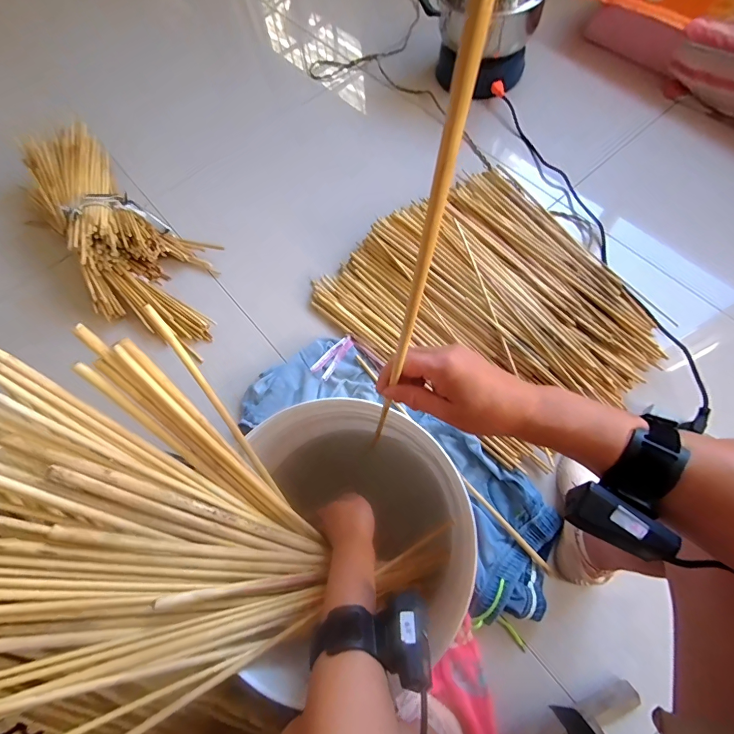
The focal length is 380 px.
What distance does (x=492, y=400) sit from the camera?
0.988ft

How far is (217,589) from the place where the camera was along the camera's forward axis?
0.379 metres

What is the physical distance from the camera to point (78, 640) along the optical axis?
33.2cm

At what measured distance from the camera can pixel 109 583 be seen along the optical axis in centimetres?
35.0

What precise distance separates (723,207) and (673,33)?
584 mm

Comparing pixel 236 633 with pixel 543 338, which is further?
pixel 543 338

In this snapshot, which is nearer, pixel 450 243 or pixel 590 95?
pixel 450 243

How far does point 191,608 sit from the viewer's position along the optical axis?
36.8 cm

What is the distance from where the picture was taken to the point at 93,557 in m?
0.345

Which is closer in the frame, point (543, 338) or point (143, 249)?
point (543, 338)

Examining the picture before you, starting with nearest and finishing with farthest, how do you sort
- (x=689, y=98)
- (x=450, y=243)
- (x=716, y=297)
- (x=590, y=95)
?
(x=450, y=243) → (x=689, y=98) → (x=590, y=95) → (x=716, y=297)

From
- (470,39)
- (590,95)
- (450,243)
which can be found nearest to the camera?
(470,39)

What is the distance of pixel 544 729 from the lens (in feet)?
1.989

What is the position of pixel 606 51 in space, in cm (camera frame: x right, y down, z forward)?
(75.9, -99.8, 121.0)

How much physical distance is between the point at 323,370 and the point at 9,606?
0.619 metres

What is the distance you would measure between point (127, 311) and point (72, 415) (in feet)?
2.316

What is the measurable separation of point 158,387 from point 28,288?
106.6cm

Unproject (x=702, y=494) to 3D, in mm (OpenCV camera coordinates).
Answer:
(241, 92, 275)

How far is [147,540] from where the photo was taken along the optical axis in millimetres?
370

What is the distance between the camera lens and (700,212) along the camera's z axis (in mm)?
1378

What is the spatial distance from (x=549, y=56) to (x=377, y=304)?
106.6 centimetres

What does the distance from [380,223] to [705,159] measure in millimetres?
1076

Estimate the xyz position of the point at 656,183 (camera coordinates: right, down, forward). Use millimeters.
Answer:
(1065, -674, 1407)
